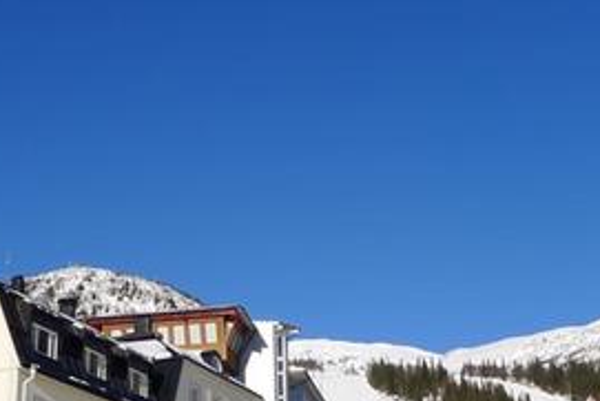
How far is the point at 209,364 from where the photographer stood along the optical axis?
59.0 metres

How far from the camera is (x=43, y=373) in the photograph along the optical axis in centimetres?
3790

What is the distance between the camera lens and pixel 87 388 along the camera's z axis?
40.6 metres

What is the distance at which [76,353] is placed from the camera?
140 feet

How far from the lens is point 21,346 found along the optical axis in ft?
123

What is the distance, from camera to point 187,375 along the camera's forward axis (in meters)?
50.0

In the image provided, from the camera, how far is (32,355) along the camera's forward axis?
125ft

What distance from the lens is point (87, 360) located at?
142ft

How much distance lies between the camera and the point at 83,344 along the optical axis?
4314 centimetres
